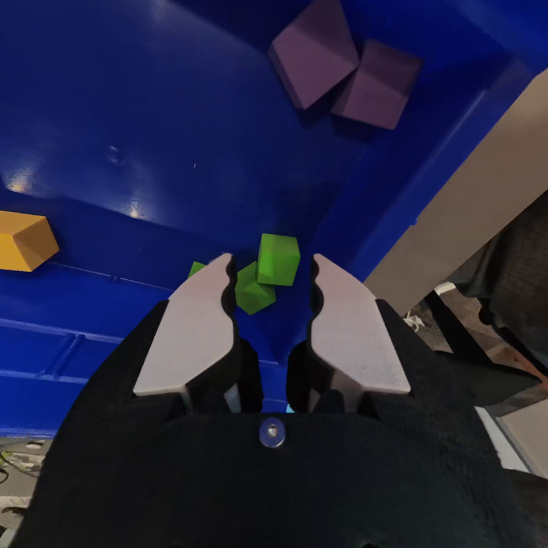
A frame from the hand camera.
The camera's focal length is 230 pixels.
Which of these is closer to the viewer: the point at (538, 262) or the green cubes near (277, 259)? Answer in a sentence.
The closer one is the green cubes near (277, 259).
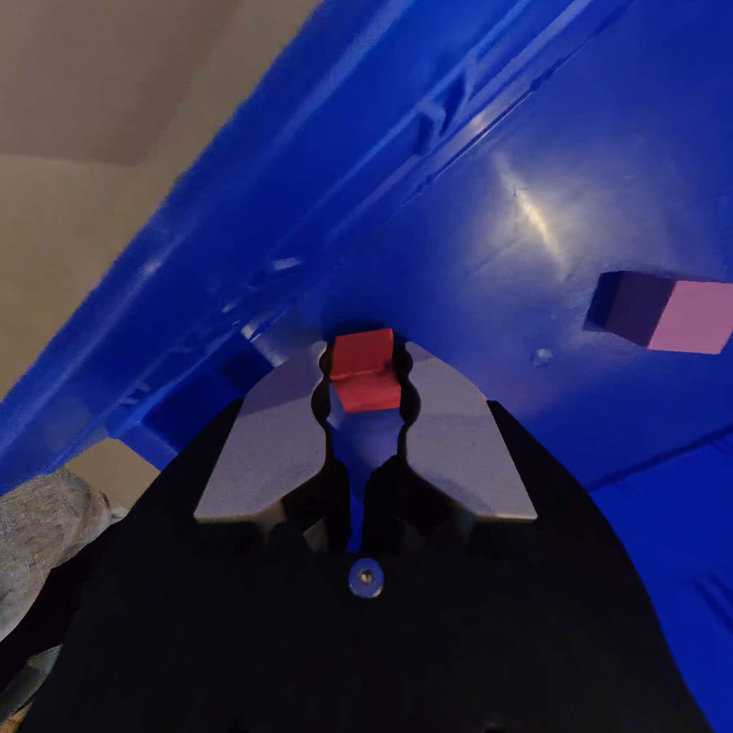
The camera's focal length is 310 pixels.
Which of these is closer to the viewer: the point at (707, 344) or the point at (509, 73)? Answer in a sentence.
The closer one is the point at (509, 73).
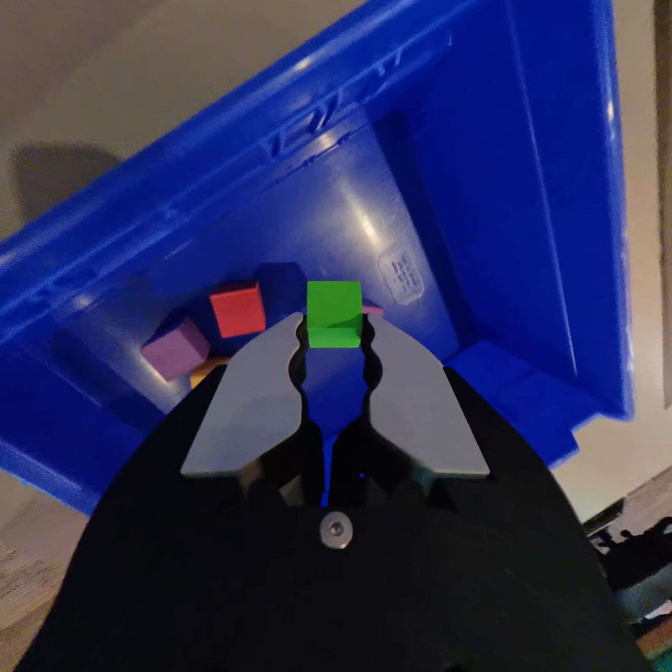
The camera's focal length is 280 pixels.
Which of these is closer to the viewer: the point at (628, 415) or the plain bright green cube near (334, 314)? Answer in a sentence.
The closer one is the plain bright green cube near (334, 314).
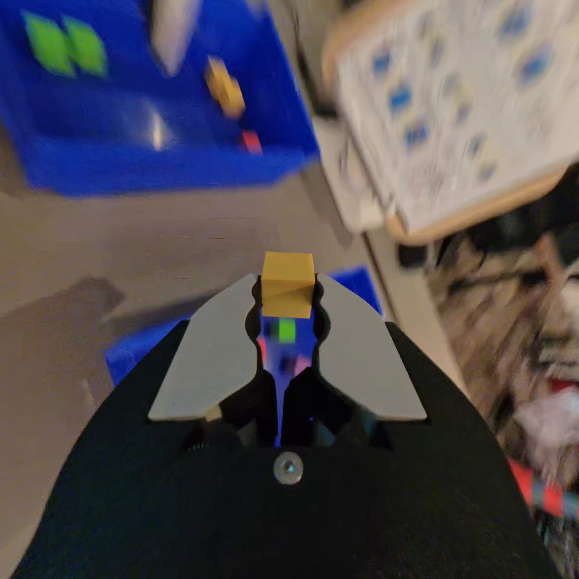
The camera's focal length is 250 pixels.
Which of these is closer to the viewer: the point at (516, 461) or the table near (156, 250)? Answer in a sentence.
The closer one is the table near (156, 250).
